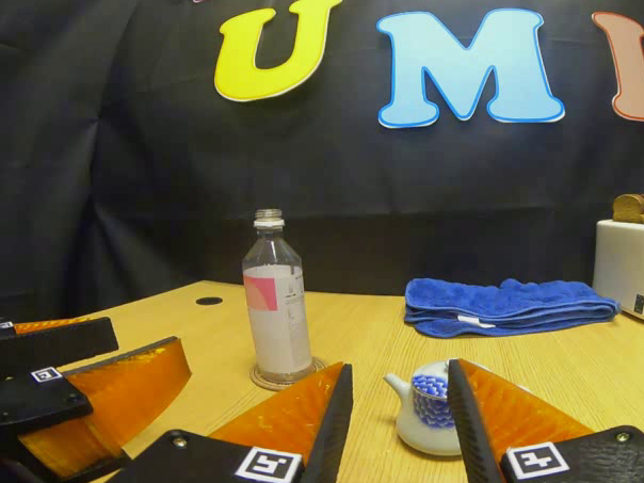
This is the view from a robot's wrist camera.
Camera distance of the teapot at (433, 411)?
roughly 19.4 centimetres
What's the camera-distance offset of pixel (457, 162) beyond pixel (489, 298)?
roughly 10.4 centimetres
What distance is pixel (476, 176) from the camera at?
roughly 59.3 centimetres
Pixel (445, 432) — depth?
roughly 18.7 centimetres
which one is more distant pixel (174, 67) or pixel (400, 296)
pixel (174, 67)
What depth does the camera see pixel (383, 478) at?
roughly 17.8 centimetres
